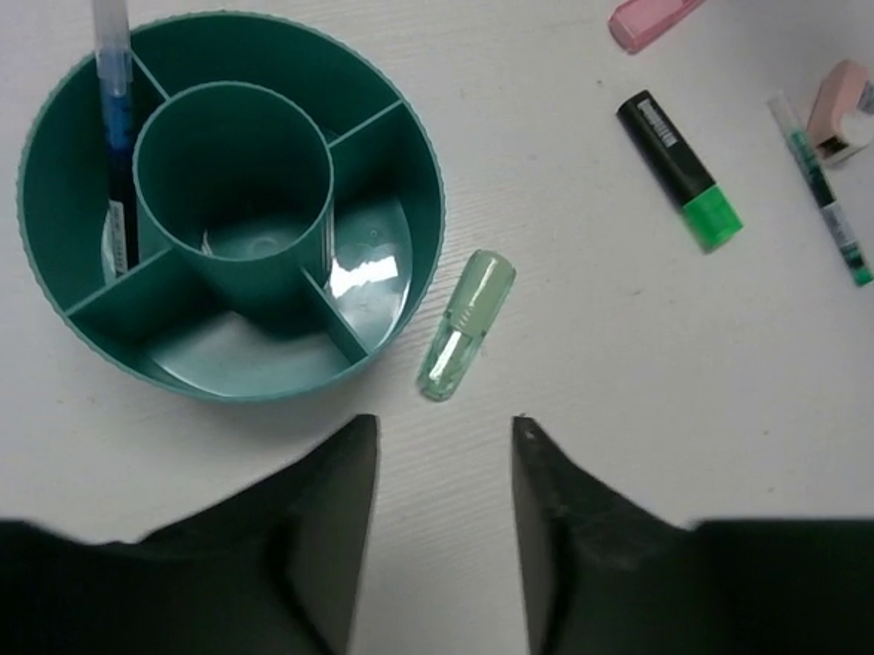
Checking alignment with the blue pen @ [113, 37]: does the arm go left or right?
Looks like left.
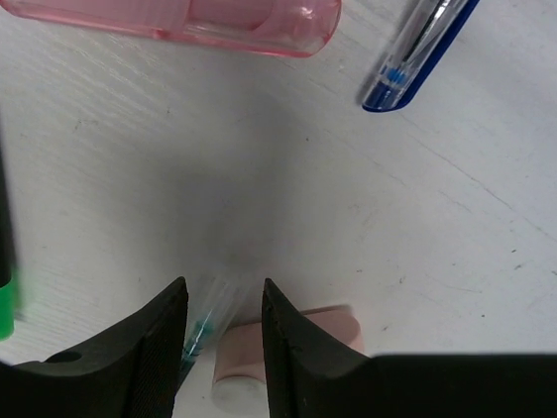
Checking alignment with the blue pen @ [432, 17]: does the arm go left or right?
Looks like right.
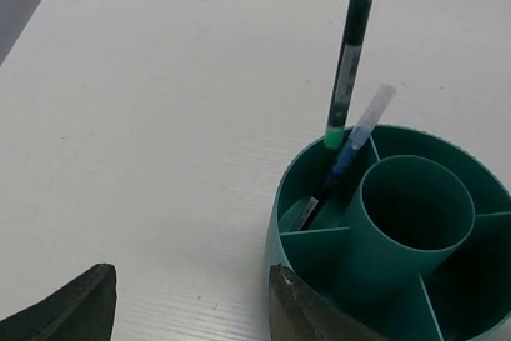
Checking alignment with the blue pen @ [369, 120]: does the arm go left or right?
Looks like right.
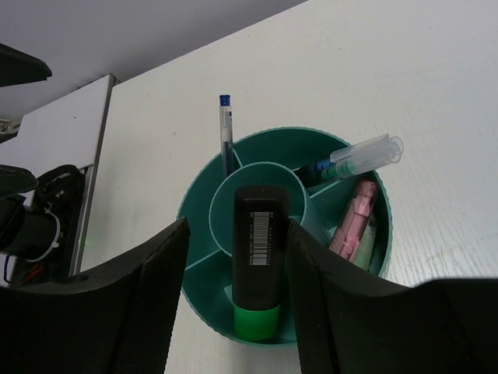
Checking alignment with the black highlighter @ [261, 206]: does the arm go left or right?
Looks like right.
